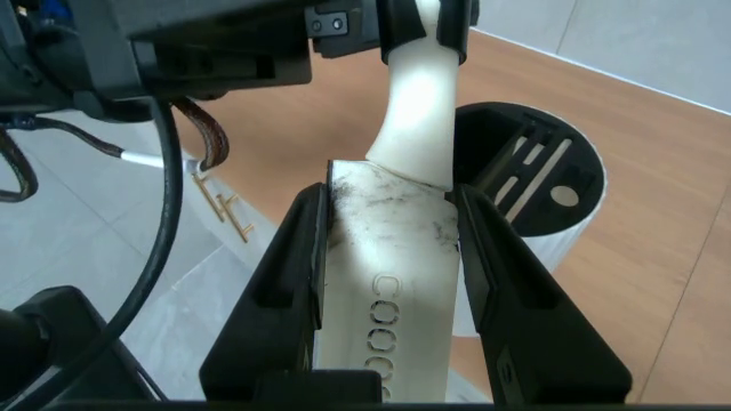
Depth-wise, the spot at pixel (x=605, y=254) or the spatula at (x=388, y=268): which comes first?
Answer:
The spatula at (x=388, y=268) is closest.
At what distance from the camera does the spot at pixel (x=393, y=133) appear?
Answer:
152mm from the camera.
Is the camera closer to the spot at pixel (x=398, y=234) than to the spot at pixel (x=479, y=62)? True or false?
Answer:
True.
